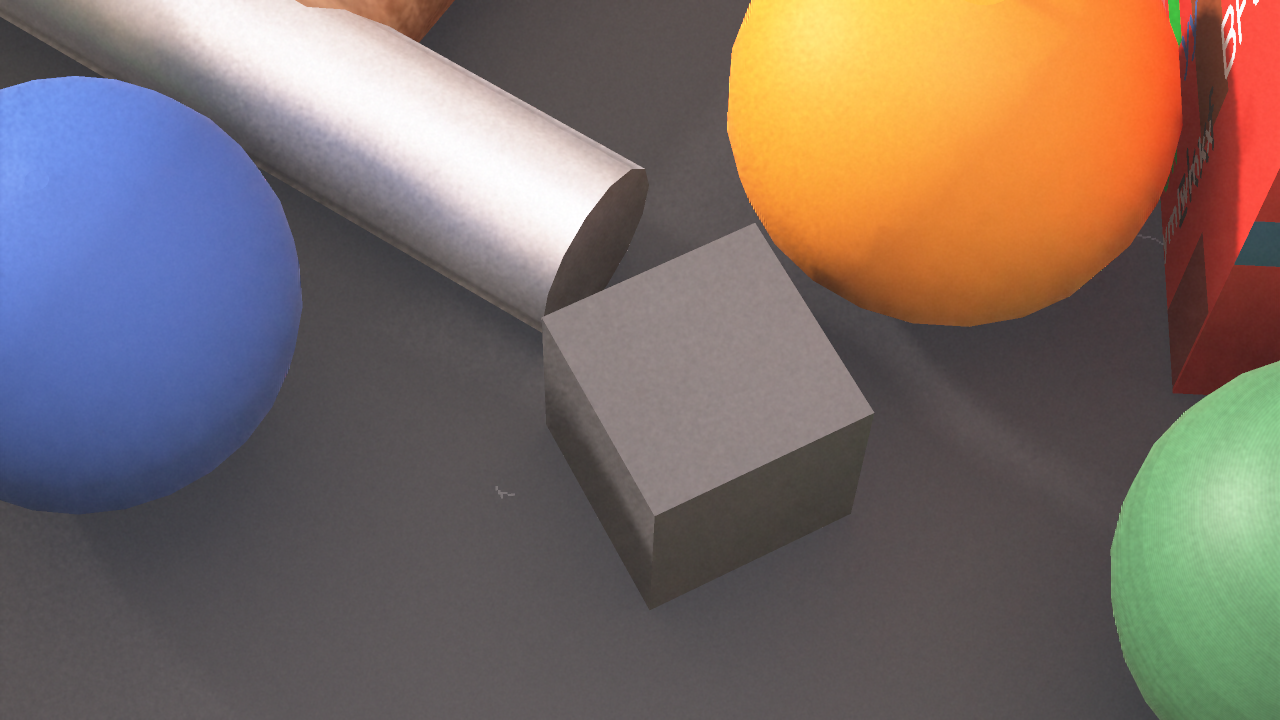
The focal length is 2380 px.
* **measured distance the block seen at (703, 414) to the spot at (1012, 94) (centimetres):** 5.6
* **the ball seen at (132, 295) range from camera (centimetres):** 28.5
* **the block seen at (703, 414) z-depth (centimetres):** 30.1
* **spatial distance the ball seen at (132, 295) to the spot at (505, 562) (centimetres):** 6.8
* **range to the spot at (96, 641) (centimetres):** 31.8
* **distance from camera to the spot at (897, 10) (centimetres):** 30.1
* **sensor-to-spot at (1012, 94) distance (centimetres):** 29.7
